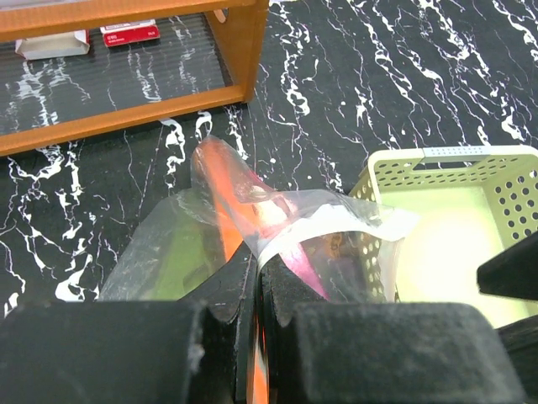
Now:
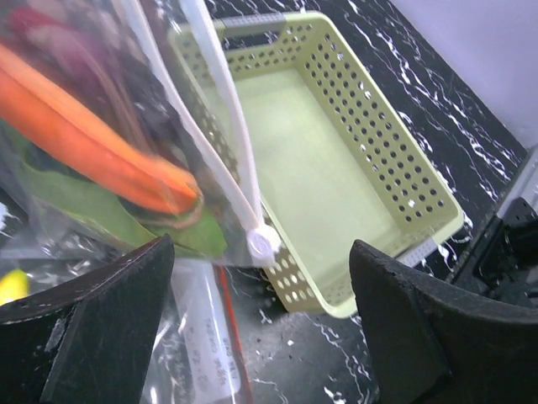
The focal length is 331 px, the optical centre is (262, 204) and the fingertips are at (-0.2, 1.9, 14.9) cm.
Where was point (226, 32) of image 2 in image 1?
[424, 159]
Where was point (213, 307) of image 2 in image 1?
out of view
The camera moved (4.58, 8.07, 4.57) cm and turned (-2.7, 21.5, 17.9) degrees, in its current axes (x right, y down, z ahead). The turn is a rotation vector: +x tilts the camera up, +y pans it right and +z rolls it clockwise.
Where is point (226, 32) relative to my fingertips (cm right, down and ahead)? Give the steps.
In image 1: (424, 159)
Lens distortion: small
With the camera's turn undone = (424, 159) rotated by (2.7, -21.5, -17.9) degrees = (270, 122)
Parallax in y = 122 - 32 = 90 px
Pixels from centre = 122 - 204 = -82 px
Depth = (focal length * move down - pixels from centre * move ahead) / parallax = (331 * 8.07 - (-82) * 4.57) / 90 = (2671.17 - (-374.74)) / 90 = 3045.91 / 90 = 33.8 cm
Right of the camera ~ -3.8 cm
Down from the camera ~ -17.7 cm
From the fingertips = (right, down, depth) - fingertips = (-3.8, -17.7, 33.8) - (-0.2, 1.9, 14.9) = (-3.6, -19.6, 18.9) cm
If I closed now, would that point be between the fingertips? no
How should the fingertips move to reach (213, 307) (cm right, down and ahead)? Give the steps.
In image 1: out of view, so can't triangulate
Estimated depth ~ 24.9 cm
Right of the camera = (x - centre x) * depth / focal length = (213 - 262) * 24.9 / 331 = -3.7 cm
Down from the camera = (y - centre y) * depth / focal length = (307 - 204) * 24.9 / 331 = 7.7 cm
From the fingertips = (right, down, depth) - fingertips = (-3.7, 7.7, 24.9) - (-0.2, 1.9, 14.9) = (-3.5, 5.8, 10.0) cm
If I closed now, would that point be between the fingertips? no
